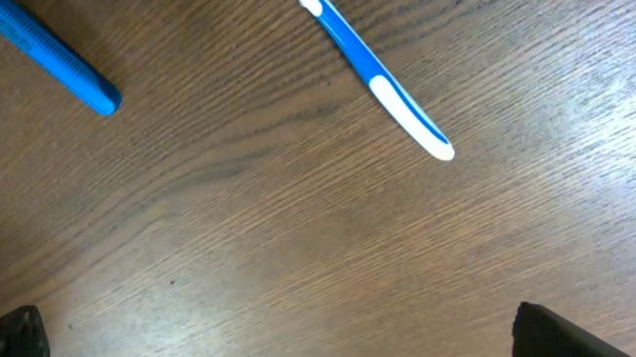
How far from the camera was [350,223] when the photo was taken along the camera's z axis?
0.742 feet

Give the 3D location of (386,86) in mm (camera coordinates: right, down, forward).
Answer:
(25, -35, 177)

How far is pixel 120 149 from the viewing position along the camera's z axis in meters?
0.205

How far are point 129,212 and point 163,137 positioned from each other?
49 mm

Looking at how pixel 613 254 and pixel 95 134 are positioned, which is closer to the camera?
pixel 95 134

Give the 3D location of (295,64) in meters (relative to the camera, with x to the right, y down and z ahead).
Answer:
(-0.009, -0.045, 0.183)

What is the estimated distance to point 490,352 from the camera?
274mm

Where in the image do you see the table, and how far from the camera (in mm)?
(632, 93), 189 mm

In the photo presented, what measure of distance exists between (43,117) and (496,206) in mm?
209

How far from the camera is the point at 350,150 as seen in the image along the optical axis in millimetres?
204

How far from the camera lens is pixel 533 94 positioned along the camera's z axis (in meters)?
0.190

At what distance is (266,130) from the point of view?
199mm

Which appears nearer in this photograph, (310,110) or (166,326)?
(310,110)

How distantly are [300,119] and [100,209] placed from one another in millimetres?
113

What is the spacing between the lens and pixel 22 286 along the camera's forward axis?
0.257m

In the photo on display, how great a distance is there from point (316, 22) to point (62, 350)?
265mm

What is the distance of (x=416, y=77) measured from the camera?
186mm

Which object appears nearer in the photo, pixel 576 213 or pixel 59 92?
pixel 59 92
